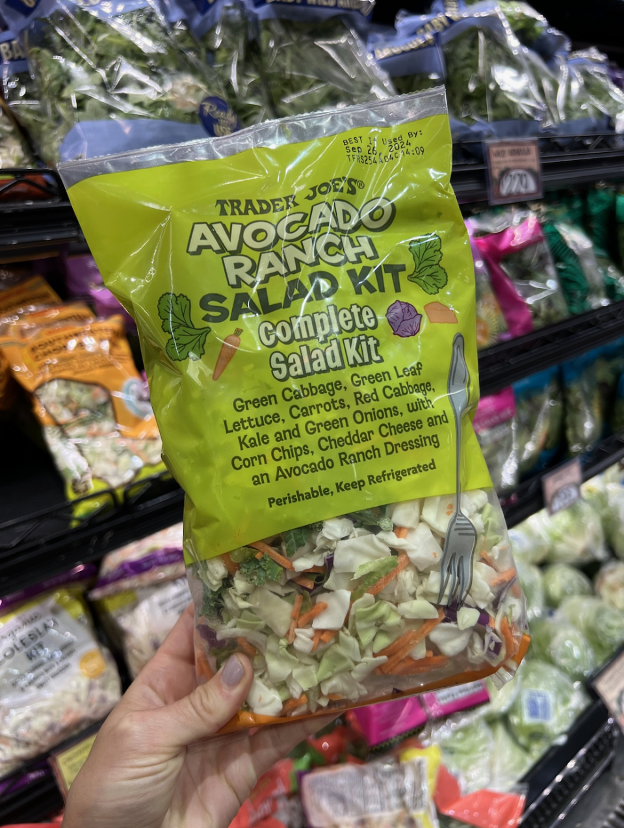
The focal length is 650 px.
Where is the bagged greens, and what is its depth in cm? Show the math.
Position in the image: (309, 378)
Endpoints: (254, 130), (378, 696)
Size in pixels = sqrt((378 - 254)**2 + (696 - 130)**2) = 579 px
Actual size ~ 33.5 cm
Distance = focal length * actual size / size in pixels = 650 * 33.5 / 579 = 37.6 cm
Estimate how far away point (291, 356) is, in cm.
37.3
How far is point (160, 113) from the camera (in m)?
0.474
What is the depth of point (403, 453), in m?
0.379
